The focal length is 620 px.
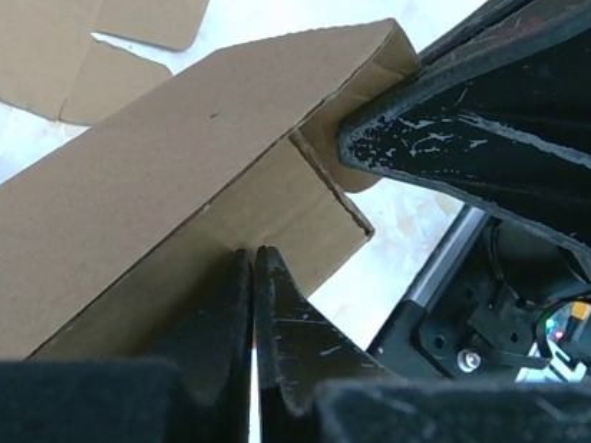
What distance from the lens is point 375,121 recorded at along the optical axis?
0.477 ft

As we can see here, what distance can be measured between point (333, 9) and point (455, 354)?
0.242 meters

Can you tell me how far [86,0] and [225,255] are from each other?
0.271 meters

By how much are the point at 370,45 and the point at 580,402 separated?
116mm

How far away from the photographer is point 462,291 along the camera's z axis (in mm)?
396

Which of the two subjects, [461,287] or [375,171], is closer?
[375,171]

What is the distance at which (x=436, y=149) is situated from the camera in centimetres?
14.6

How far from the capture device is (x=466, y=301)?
39.6cm

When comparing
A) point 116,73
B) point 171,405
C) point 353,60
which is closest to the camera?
point 171,405

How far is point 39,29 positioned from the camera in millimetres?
331

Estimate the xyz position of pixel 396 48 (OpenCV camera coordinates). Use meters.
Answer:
(0.023, -0.039, 0.139)

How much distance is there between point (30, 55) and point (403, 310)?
262 mm

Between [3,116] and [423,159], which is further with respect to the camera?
[3,116]

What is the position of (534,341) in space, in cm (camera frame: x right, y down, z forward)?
(15.1, 7.6, 40.8)

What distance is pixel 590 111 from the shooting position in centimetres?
12.4

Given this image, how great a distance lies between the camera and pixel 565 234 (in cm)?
13.9

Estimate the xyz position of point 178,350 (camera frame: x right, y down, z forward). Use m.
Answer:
(-0.016, 0.018, 0.087)

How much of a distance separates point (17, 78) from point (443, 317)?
28.2cm

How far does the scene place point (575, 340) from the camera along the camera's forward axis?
0.431 m

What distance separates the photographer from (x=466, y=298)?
15.60 inches

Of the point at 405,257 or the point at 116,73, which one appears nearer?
the point at 116,73

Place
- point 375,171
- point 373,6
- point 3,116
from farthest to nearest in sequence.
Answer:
point 373,6 > point 3,116 > point 375,171

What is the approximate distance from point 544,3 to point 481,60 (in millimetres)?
15
